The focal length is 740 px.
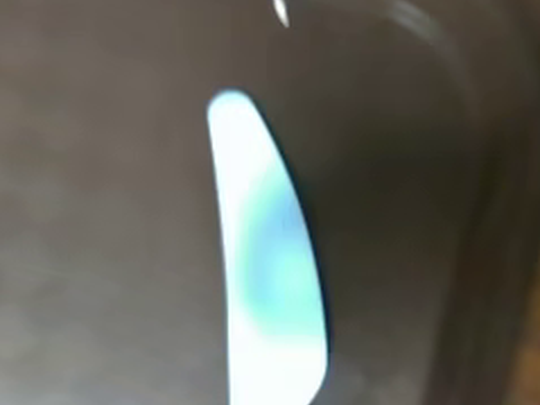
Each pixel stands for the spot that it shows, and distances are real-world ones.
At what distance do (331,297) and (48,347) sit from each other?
0.231 feet

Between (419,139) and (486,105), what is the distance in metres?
0.018

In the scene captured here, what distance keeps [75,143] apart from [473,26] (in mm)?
103

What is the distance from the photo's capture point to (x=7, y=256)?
0.590 ft

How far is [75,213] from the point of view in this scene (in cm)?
18.1

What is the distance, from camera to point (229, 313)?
0.175 metres

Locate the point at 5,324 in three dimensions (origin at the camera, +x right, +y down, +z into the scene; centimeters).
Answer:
(-6.6, 3.0, 17.7)

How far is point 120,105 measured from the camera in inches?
7.29

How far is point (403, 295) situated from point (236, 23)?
7.9 cm

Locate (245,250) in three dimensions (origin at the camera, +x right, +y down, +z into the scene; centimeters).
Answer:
(-0.6, 1.1, 17.6)

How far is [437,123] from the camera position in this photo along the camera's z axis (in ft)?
0.602

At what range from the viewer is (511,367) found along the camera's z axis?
0.176 metres

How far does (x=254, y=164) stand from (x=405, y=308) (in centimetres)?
5.0

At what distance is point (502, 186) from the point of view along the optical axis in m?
0.181

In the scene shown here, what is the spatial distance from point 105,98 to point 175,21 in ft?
0.087

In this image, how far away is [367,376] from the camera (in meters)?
0.174

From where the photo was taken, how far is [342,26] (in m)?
0.187

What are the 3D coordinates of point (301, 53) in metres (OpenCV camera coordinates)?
(0.007, -0.037, 0.186)
